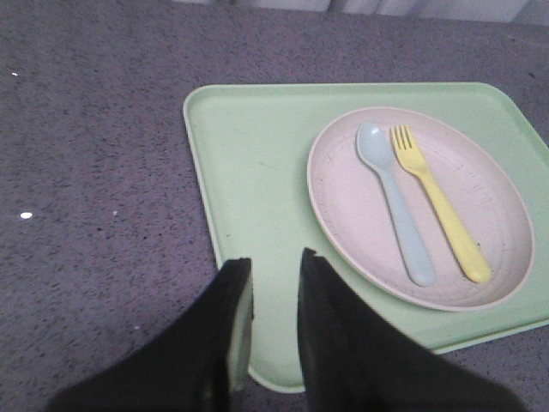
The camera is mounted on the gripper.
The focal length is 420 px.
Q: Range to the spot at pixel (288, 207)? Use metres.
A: 0.344 m, roughly.
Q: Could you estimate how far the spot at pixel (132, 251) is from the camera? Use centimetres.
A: Estimated at 29.4 cm.
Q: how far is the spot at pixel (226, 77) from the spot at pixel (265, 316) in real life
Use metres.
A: Approximately 0.239 m.
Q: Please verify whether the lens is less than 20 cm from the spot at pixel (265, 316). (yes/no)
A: no
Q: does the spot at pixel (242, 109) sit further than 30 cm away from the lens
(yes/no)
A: yes
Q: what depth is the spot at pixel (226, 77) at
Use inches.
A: Around 16.5 in.
